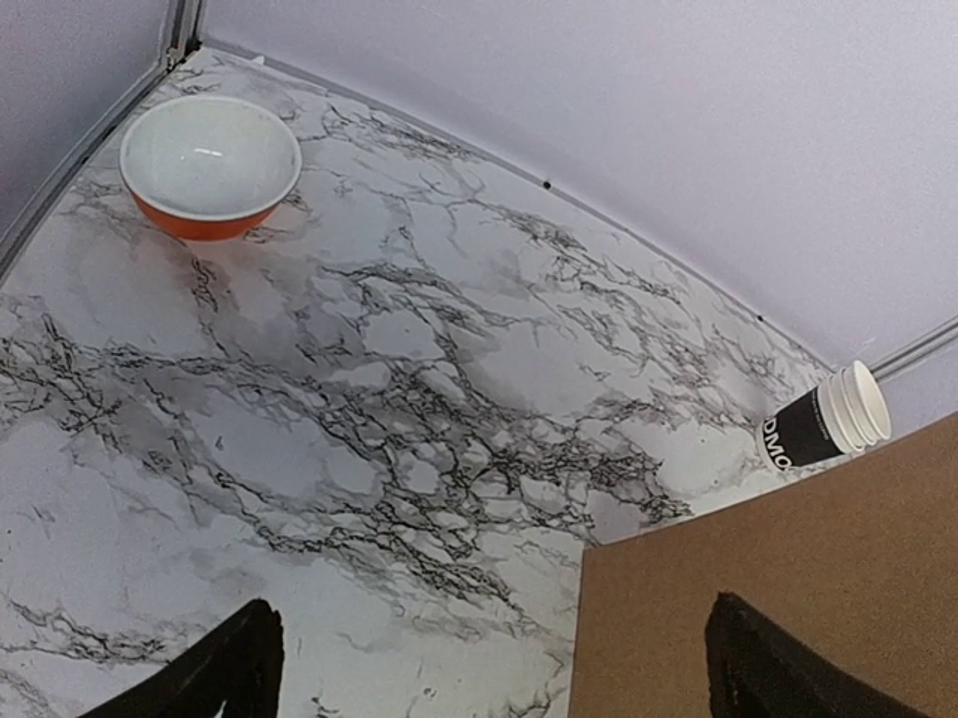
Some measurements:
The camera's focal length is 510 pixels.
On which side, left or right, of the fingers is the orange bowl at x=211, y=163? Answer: left
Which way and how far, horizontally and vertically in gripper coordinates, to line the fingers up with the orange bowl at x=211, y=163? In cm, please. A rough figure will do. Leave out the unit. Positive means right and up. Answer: -19, 9
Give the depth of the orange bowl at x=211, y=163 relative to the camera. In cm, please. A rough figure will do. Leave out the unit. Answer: 29
